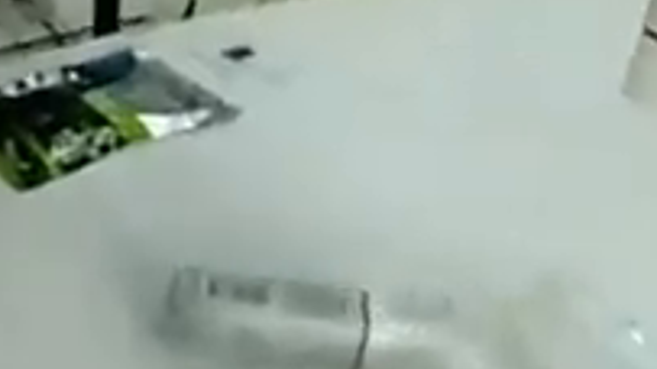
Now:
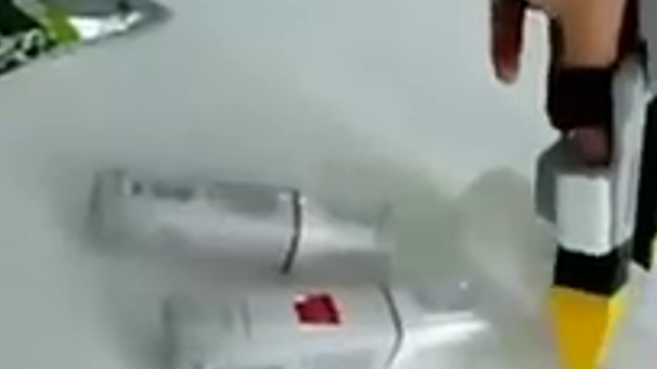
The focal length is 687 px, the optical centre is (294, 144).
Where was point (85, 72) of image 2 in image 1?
[156, 169]
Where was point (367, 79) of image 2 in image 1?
[429, 175]
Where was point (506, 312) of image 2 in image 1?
out of view
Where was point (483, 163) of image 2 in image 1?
[543, 256]
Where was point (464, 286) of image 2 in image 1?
out of view
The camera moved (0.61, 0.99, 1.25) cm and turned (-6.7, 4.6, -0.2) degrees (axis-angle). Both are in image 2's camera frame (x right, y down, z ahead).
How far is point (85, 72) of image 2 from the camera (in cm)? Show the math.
Match in image 1: (156, 169)
Lens distortion: too large to triangulate
Depth ≈ 36.3 cm
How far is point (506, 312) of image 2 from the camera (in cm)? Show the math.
Match in image 1: out of view, so can't triangulate
Depth ≈ 29.6 cm
